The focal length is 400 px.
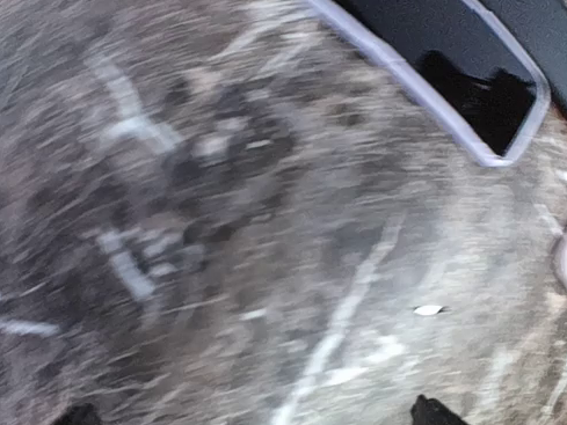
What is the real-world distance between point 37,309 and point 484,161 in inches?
9.72

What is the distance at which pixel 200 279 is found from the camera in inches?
7.19

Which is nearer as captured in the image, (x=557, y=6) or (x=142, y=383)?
(x=142, y=383)

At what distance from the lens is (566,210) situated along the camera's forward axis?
211 millimetres

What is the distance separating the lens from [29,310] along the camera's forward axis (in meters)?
0.17

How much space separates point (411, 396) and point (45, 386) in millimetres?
195

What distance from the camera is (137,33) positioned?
0.19 m

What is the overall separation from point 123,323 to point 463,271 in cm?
17.7

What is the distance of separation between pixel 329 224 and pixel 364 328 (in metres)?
0.06

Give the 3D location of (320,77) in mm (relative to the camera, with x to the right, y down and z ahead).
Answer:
(20, -69, 196)

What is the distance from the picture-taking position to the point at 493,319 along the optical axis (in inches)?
7.88

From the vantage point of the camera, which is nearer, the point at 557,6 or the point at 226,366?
the point at 226,366

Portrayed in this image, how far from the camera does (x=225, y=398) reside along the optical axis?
0.592ft

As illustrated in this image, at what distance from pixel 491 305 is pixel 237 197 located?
0.499 feet

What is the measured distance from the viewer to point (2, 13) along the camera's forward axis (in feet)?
0.58

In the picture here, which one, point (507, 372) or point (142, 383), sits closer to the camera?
point (142, 383)

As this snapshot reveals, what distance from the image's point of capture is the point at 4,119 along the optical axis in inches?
6.85

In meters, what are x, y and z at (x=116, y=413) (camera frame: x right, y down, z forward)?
(-0.084, 0.104, 0.173)

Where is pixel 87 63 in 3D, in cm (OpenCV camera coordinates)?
(-10.2, -8.0, 18.2)

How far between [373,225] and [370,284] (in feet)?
0.10

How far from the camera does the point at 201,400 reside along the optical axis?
179mm
